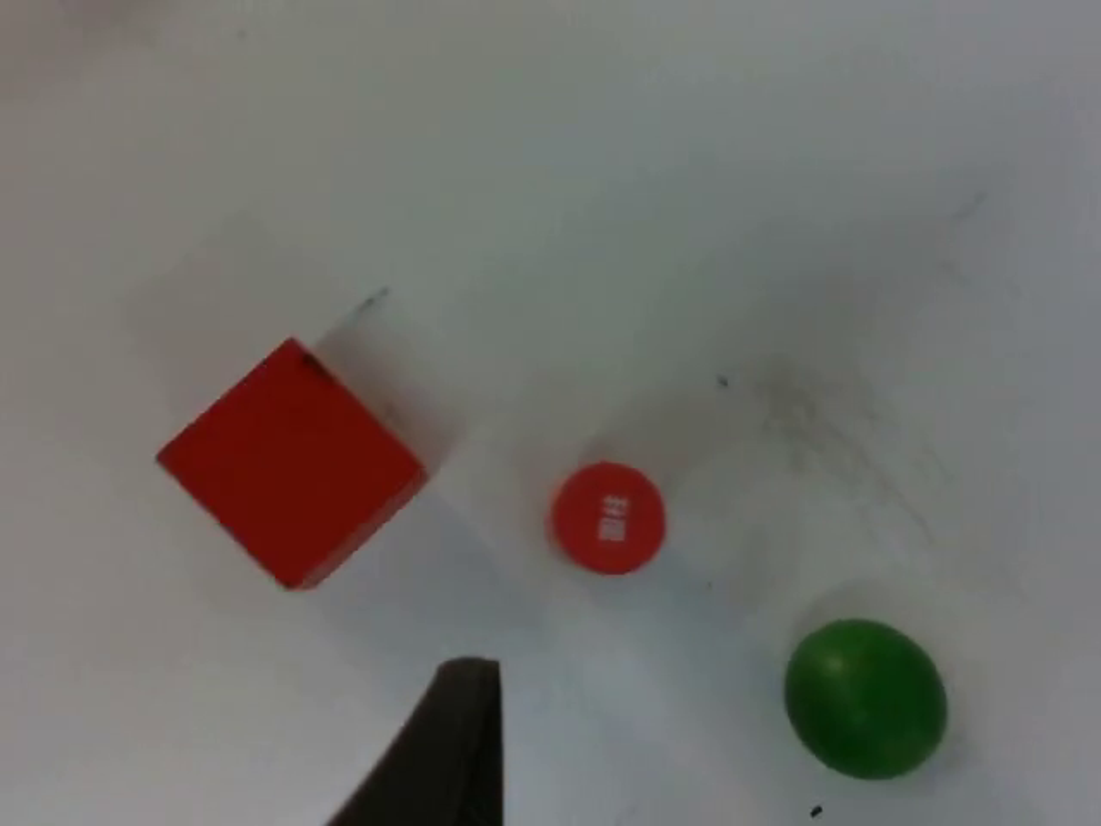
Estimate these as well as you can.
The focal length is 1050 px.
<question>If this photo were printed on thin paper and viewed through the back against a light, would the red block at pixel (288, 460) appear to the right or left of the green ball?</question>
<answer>Right</answer>
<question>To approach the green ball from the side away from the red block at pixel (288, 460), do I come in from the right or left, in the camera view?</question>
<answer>Right</answer>
